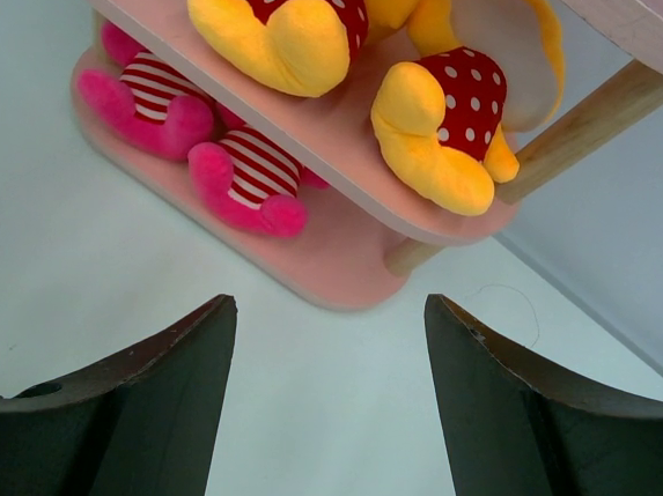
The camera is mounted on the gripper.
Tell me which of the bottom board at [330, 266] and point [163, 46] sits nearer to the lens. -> point [163, 46]
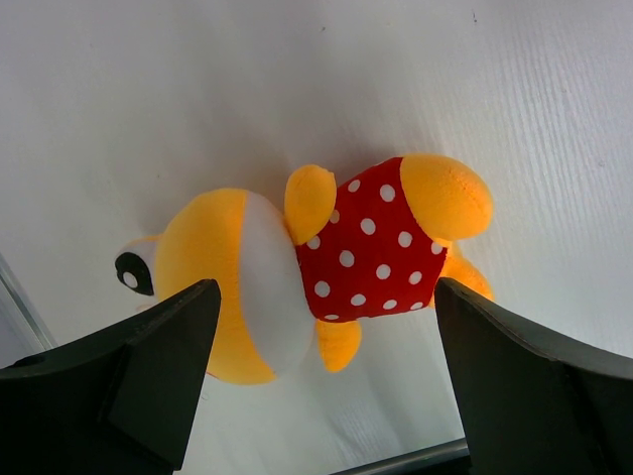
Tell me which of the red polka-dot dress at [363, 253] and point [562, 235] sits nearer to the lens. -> the red polka-dot dress at [363, 253]
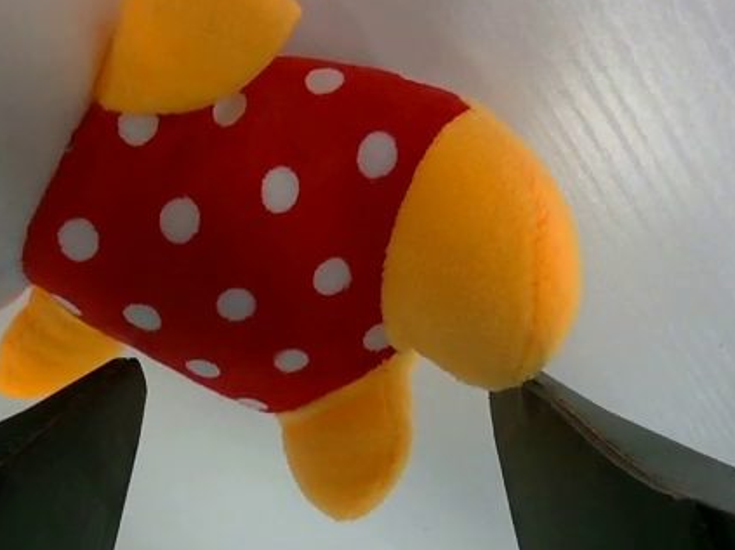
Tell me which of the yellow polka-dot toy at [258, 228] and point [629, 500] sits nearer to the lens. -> point [629, 500]
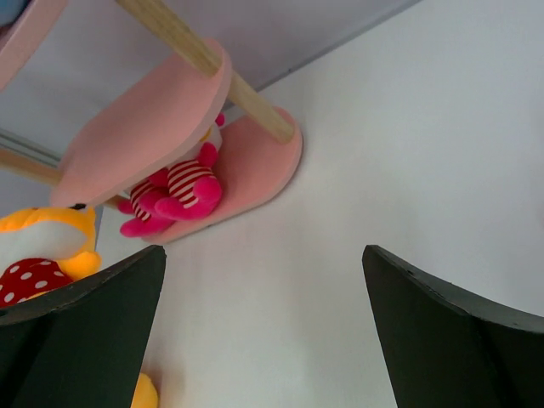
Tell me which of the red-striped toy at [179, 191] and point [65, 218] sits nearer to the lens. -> point [65, 218]
